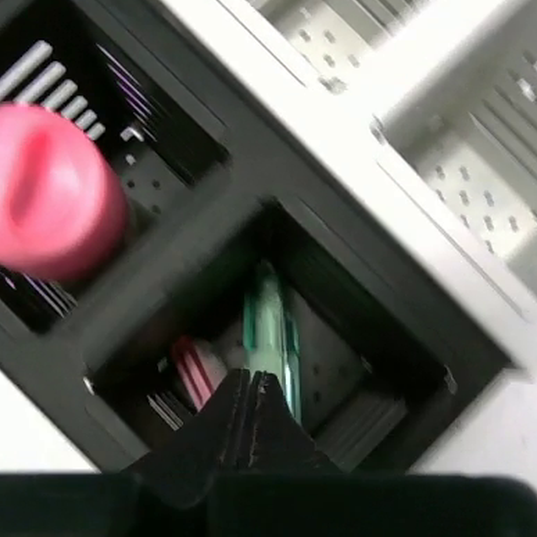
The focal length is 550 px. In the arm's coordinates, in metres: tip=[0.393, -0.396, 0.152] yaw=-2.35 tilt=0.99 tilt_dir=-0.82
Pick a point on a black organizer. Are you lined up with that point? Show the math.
Black organizer: pixel (225, 192)
Spot straight below the gripper: (252, 384)
Offset right in the picture ≈ -0.007 m
Offset up in the picture ≈ 0.056 m
Picture right, in the arm's axes = (cos(yaw), sin(yaw)) = (cos(-2.35), sin(-2.35)) = (-0.703, -0.711)
Picture up, in the arm's axes = (-sin(yaw), cos(yaw)) = (0.711, -0.703)
Move = offset right · picture right + offset up · picture up = -0.007 · (-0.703, -0.711) + 0.056 · (0.711, -0.703) = (0.045, -0.034) m
New position = tip + move = (0.393, -0.396) + (0.045, -0.034) = (0.438, -0.430) m
Distance to move = √(0.045² + (-0.034)²) = 0.056 m
Lined up (within 0.02 m)? 0.056 ≥ 0.02, so no
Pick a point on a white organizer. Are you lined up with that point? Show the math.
White organizer: pixel (527, 131)
Spot straight below the gripper: (252, 384)
Offset right in the picture ≈ 0.117 m
Offset up in the picture ≈ 0.106 m
Picture right, in the arm's axes = (cos(yaw), sin(yaw)) = (cos(-2.35), sin(-2.35)) = (-0.703, -0.711)
Picture up, in the arm's axes = (-sin(yaw), cos(yaw)) = (0.711, -0.703)
Move = offset right · picture right + offset up · picture up = 0.117 · (-0.703, -0.711) + 0.106 · (0.711, -0.703) = (-0.007, -0.158) m
New position = tip + move = (0.393, -0.396) + (-0.007, -0.158) = (0.386, -0.554) m
Distance to move = √((-0.007)² + (-0.158)²) = 0.158 m
Lined up (within 0.02 m)? 0.158 ≥ 0.02, so no
